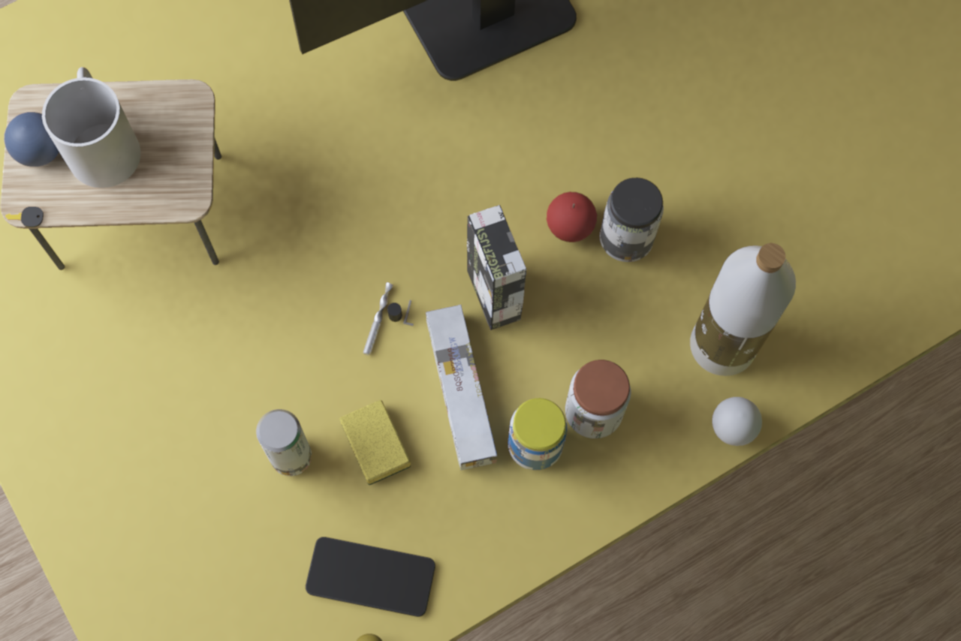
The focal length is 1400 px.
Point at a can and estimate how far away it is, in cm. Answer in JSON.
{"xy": [284, 442], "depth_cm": 166.3}
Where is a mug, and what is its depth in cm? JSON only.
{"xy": [86, 121], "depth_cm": 172.6}
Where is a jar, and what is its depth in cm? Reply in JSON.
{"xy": [597, 398], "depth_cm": 170.5}
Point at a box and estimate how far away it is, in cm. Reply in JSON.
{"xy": [495, 267], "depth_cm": 168.6}
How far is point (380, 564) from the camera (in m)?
1.74
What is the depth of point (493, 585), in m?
1.74
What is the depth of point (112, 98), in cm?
165.9
